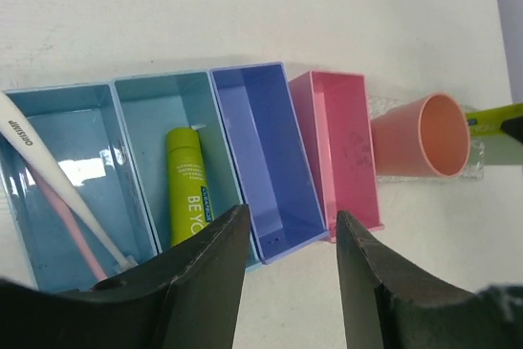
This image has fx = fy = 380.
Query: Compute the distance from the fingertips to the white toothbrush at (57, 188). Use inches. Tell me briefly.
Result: Looks like 7.5 inches.
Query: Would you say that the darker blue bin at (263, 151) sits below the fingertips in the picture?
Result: No.
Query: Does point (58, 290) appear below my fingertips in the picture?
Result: Yes.
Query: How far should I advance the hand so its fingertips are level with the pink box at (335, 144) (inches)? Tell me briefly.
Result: Something like 9.0 inches.
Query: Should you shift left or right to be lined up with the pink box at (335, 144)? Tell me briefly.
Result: I'd say right.
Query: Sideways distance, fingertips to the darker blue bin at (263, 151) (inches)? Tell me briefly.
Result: About 1.6 inches to the left.
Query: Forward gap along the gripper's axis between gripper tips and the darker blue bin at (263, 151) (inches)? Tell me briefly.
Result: Around 7.5 inches to go.
